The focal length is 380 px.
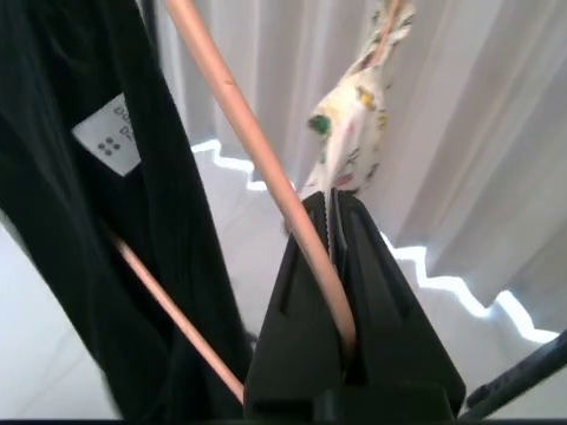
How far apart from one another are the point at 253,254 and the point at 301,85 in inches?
23.95

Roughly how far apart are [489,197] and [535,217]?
0.444 ft

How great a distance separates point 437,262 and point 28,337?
1281 mm

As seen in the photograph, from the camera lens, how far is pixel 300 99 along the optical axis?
1.277 m

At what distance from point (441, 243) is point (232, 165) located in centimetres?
90.1

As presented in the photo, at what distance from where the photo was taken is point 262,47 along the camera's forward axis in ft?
4.018

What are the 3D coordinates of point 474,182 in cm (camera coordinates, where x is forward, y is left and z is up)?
(107.1, -54.6, 8.7)

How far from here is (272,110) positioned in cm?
137.2

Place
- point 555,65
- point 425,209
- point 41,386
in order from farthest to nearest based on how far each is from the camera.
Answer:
point 425,209, point 41,386, point 555,65

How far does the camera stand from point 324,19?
105.6 centimetres

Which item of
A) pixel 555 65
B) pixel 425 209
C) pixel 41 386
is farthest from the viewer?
pixel 425 209

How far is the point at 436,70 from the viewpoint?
0.964 m

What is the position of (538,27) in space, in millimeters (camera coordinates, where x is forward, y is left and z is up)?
(769, -531, 386)

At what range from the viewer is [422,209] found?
4.175 ft

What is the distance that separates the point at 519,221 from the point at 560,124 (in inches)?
12.32

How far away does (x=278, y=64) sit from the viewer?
1.234m

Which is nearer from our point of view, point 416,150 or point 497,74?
point 497,74

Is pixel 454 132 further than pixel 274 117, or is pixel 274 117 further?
pixel 274 117

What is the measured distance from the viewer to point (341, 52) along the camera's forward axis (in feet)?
3.585

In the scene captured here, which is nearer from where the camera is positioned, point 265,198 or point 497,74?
point 497,74

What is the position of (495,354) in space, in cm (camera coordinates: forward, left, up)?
(120.5, -68.7, -46.1)

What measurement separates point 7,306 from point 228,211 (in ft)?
2.487

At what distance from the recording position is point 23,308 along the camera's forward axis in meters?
1.151
